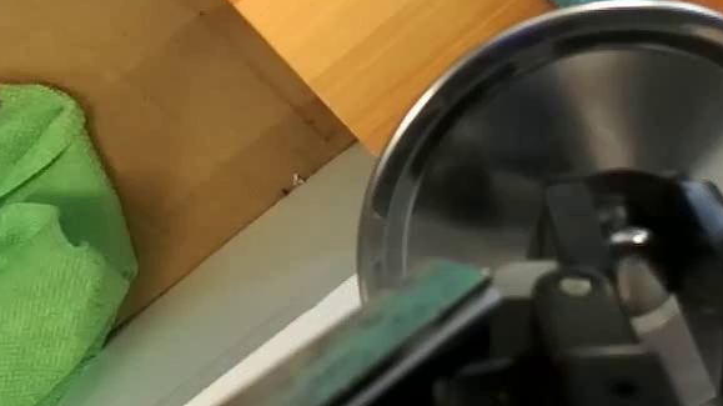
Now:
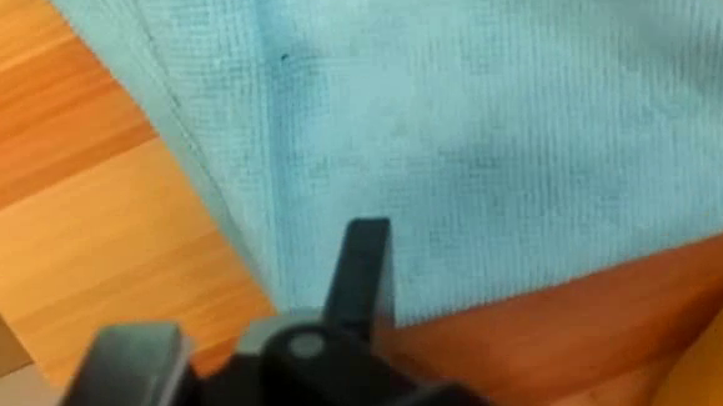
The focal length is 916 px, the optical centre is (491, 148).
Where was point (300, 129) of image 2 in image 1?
out of view
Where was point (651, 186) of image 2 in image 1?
out of view
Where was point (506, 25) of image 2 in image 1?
out of view
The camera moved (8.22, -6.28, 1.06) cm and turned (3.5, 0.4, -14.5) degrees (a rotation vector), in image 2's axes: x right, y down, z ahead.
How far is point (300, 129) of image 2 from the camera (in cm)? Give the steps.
Match in image 1: out of view, so can't triangulate
Depth by eye ≈ 22.0 cm
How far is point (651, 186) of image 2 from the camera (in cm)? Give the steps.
Match in image 1: out of view, so can't triangulate
Depth by eye ≈ 22.8 cm
